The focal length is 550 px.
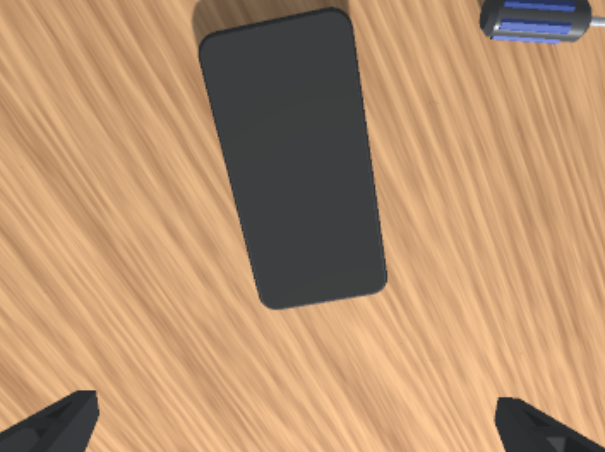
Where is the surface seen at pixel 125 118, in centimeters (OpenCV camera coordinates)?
(-9.1, -5.5, 28.0)

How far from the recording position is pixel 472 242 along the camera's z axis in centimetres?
31.0

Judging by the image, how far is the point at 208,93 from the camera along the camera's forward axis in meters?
0.269

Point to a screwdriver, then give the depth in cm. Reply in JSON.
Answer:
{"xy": [557, 17], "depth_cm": 24.7}

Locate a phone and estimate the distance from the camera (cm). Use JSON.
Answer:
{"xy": [297, 156], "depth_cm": 28.1}

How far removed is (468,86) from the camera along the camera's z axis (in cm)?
27.7

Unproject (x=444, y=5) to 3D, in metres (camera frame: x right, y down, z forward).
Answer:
(0.067, -0.103, 0.263)

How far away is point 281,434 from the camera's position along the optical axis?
362 mm

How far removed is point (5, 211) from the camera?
29.8 cm

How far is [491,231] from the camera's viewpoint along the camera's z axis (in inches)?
12.10

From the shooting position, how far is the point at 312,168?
28.3cm

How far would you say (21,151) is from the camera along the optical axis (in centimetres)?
28.5
